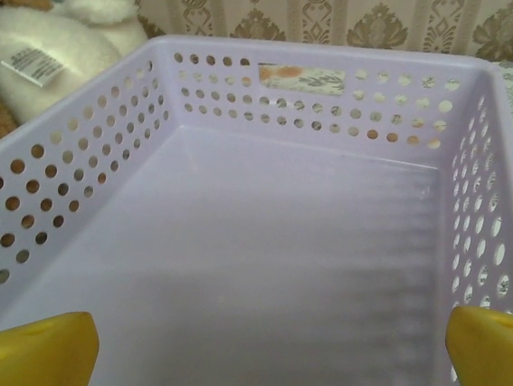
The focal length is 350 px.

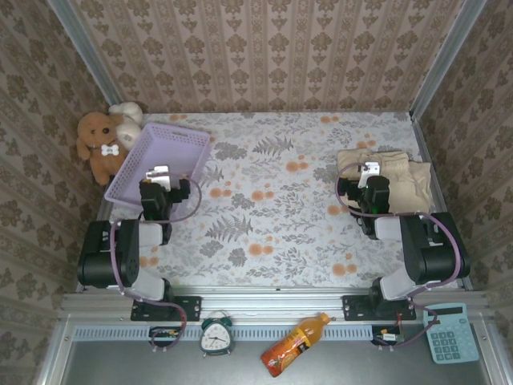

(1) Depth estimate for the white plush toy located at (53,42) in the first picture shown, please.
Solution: 0.25 m
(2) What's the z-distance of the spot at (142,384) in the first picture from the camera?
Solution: 0.17 m
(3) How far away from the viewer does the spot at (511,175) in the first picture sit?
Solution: 0.15 m
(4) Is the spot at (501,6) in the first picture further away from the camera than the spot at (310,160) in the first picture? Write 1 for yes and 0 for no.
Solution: 1
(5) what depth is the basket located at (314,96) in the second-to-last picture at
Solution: 0.27 m
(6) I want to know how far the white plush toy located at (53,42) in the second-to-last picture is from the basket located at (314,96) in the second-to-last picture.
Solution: 0.19 m
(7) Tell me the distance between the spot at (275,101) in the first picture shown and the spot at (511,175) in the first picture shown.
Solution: 0.18 m
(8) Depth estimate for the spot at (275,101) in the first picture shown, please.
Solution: 0.28 m
